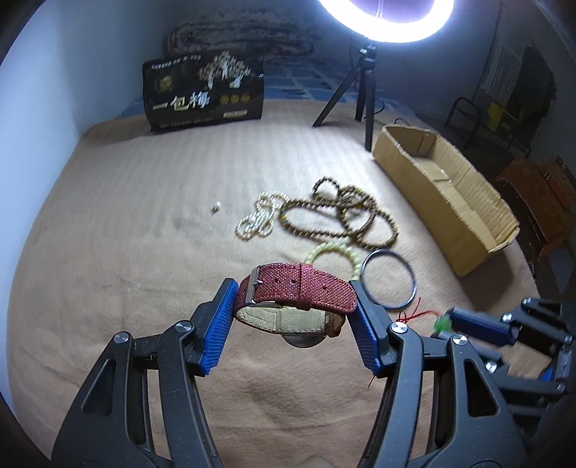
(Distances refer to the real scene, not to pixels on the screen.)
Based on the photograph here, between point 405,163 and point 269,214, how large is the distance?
7.85 inches

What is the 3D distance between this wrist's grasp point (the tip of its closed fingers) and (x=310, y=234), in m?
0.119

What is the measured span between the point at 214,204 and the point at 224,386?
7.92 inches

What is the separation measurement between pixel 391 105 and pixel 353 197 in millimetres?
573

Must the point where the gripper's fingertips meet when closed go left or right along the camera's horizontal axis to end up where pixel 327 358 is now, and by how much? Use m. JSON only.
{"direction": "right", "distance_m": 0.034}

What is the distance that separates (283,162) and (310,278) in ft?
0.860

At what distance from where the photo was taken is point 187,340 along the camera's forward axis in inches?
2.66

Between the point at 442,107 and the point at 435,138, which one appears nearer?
the point at 435,138

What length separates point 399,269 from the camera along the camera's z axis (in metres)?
0.226

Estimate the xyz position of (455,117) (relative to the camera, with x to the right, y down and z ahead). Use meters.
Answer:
(1.542, -1.013, 1.426)

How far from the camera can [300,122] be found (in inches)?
16.37

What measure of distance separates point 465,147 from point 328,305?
2006 millimetres

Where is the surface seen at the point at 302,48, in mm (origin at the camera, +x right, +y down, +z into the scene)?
(69, -862, 816)

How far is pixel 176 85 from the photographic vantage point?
30.9 cm

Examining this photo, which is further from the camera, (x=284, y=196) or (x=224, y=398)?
(x=284, y=196)

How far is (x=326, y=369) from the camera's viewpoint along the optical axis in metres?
0.160

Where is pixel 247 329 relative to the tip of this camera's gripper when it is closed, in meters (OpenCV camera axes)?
(-0.036, 0.055, 0.046)

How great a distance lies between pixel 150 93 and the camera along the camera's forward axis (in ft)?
0.969

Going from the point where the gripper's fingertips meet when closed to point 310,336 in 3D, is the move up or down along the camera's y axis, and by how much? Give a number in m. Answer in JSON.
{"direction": "down", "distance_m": 0.029}

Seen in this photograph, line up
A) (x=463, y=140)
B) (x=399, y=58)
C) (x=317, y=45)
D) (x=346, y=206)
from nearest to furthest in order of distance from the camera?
(x=346, y=206)
(x=317, y=45)
(x=399, y=58)
(x=463, y=140)

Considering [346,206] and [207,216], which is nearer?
[207,216]

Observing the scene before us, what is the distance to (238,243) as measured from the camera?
9.08 inches

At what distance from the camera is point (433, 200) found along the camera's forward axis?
23.7cm

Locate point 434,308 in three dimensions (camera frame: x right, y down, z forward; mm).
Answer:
(163, 91, 198)

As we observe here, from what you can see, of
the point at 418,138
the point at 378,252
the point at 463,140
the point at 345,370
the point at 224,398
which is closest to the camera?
the point at 224,398

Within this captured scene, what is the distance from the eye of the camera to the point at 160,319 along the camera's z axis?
170mm

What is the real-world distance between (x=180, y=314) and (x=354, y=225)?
0.702 feet
